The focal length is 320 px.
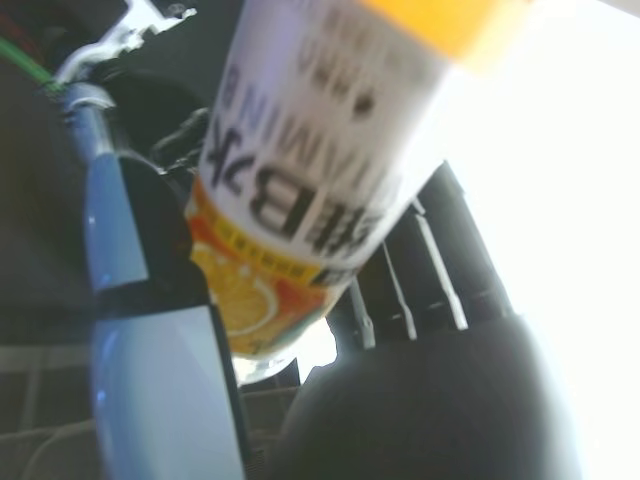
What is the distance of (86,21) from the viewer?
27.7 cm

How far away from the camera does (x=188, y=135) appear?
29.9cm

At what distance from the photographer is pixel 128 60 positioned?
11.83 inches

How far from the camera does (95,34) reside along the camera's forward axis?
11.11 inches

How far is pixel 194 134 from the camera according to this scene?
11.84 inches
